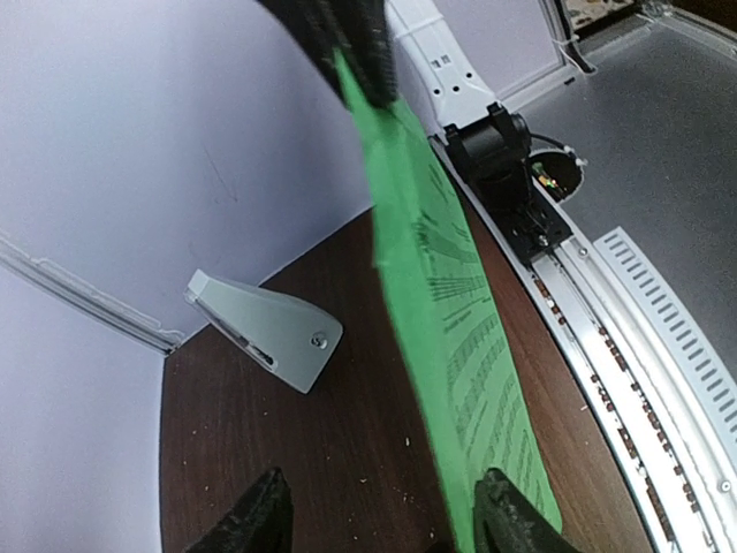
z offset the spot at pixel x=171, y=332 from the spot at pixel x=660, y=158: 18 inches.
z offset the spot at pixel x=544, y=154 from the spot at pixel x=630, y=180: 4 inches.
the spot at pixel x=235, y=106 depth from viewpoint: 20 inches.
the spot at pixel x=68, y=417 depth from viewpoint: 21 inches.
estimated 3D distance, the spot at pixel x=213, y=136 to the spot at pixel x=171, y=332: 20 inches.
